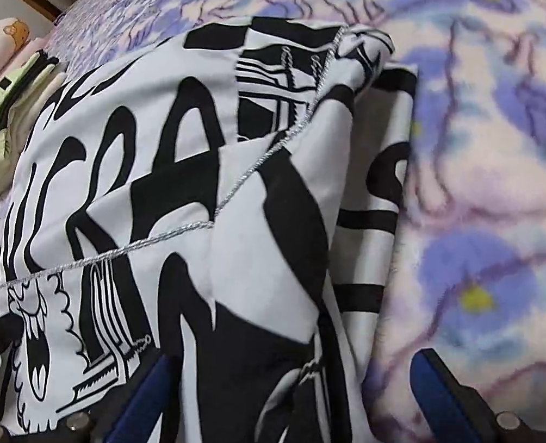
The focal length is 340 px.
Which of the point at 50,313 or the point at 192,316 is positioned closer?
the point at 192,316

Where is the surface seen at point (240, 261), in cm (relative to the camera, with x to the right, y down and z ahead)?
(-1.0, 1.2, 10.0)

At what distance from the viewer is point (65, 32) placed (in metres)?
0.89

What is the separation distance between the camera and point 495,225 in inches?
3.89

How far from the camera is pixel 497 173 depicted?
10.4 cm

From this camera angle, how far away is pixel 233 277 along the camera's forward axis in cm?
9.9

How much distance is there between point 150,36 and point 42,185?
21.1 centimetres

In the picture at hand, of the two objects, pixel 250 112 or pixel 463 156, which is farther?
pixel 250 112

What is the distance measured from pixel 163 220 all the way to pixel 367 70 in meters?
0.10

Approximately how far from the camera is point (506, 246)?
3.72 inches

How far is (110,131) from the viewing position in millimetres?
166

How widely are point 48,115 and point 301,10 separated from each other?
0.21 m

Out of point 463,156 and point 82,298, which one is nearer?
point 463,156

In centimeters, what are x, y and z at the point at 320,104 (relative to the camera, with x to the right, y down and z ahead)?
(1.7, -4.3, 11.5)

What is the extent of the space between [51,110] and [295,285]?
0.826 ft

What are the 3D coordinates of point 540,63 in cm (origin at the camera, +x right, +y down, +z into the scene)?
(12.5, -8.2, 10.6)

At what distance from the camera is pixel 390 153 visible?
0.419 ft

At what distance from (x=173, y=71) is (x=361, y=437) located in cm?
18.0

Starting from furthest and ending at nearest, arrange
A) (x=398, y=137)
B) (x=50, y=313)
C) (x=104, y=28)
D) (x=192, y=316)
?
(x=104, y=28)
(x=50, y=313)
(x=398, y=137)
(x=192, y=316)

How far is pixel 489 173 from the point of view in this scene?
0.10 meters

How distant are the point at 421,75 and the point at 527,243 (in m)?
0.09

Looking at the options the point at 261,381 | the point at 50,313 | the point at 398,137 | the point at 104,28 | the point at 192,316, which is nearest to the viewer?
the point at 261,381

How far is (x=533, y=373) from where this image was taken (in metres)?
0.07
